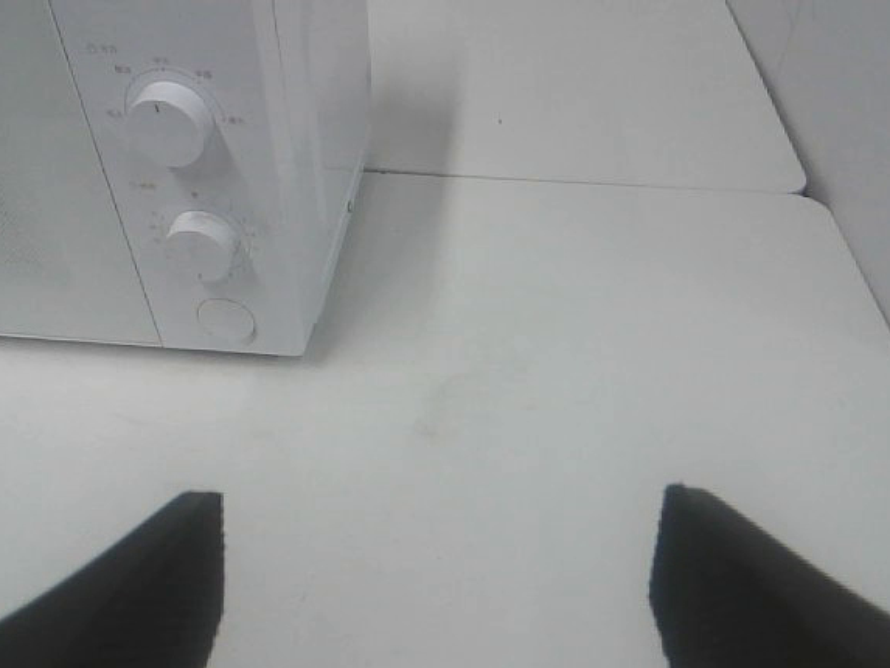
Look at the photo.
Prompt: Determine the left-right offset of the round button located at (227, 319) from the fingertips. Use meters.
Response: Left: 0.121m.

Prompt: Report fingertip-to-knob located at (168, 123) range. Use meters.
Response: Around 0.301m.

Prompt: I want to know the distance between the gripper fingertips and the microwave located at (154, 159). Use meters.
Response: Around 0.312m.

